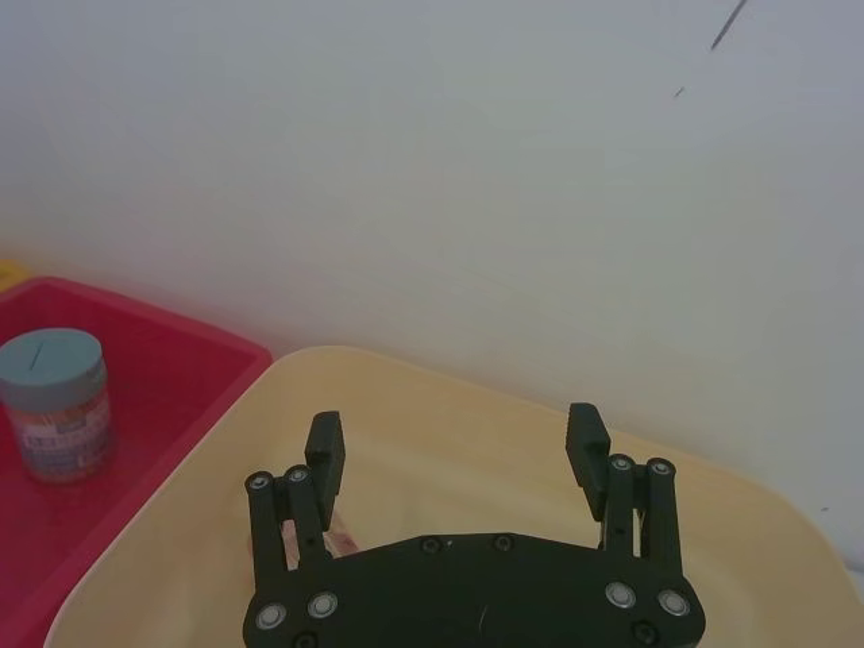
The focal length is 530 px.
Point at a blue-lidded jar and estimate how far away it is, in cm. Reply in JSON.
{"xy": [51, 367], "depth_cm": 26.6}
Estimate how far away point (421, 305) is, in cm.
35.4
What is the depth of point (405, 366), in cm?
35.5
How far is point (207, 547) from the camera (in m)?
0.283
